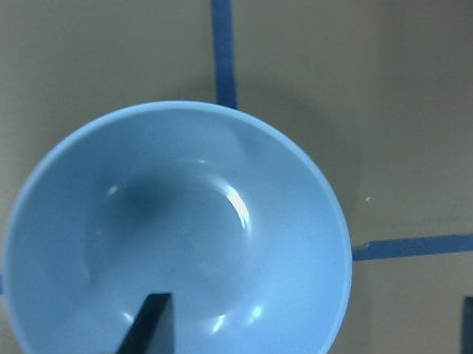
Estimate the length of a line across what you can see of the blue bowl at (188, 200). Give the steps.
Real size ≈ 13.7 cm
Opposite edges: (8, 223), (350, 279)
Size in pixels = sqrt((350 - 8)^2 + (279 - 223)^2) = 347 px
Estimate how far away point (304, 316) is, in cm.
22.7
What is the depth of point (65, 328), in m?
0.21
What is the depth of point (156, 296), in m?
0.15
